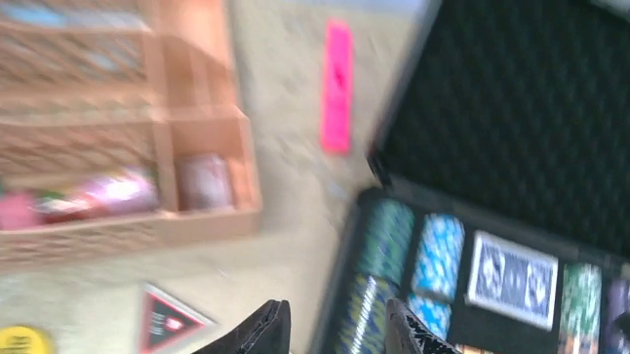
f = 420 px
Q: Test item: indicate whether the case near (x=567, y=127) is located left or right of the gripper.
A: My answer: right.
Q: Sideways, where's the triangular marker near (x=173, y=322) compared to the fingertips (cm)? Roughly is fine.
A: Maybe 15 cm to the left.
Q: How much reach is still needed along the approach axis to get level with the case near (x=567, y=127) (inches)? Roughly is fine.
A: 10 in from the fingertips.
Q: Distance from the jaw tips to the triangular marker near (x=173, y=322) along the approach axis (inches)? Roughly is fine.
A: Roughly 4 in ahead of the tips.
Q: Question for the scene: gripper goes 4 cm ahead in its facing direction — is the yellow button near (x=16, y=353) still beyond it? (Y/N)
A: Y.
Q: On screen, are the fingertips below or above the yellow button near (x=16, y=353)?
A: The fingertips appear above the yellow button near (x=16, y=353) in the image.
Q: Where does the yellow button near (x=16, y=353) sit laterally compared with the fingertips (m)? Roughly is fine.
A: That's 0.26 m to the left.
